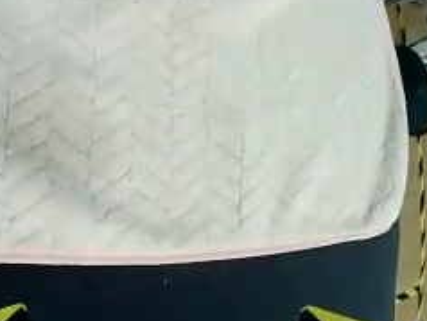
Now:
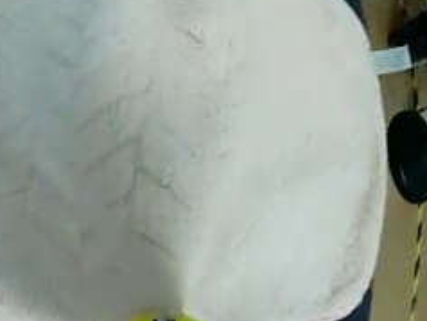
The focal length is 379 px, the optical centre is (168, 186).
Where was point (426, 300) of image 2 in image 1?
out of view
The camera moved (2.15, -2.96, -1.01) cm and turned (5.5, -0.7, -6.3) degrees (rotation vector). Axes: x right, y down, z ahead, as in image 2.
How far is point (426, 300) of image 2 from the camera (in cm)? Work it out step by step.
In image 1: out of view, so can't triangulate
Depth by eye ≈ 155.8 cm
